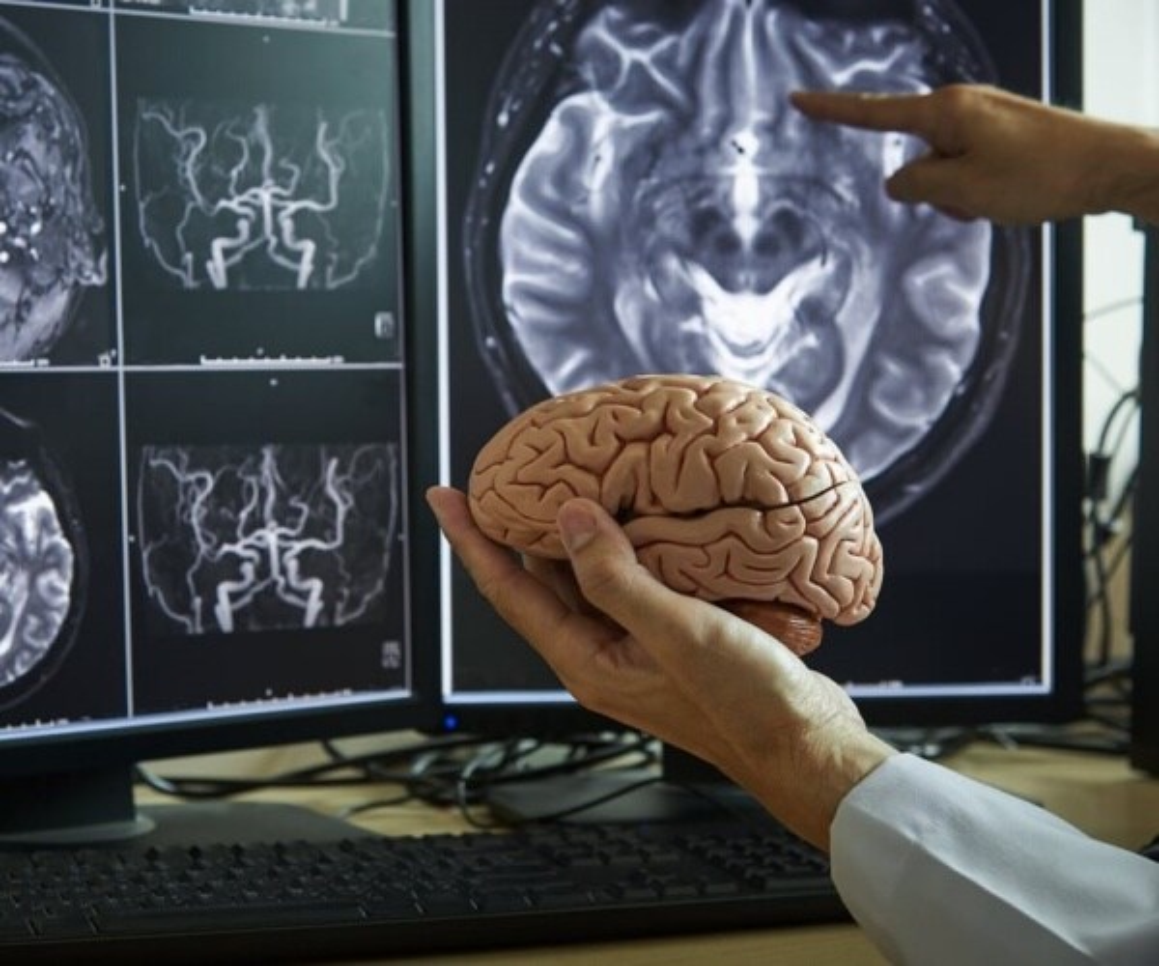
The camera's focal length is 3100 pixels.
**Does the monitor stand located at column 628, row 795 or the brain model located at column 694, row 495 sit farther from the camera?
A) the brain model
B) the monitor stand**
B) the monitor stand

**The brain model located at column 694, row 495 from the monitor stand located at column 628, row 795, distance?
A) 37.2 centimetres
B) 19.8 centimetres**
A) 37.2 centimetres

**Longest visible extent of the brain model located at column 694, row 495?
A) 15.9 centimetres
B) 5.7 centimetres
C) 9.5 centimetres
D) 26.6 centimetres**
A) 15.9 centimetres

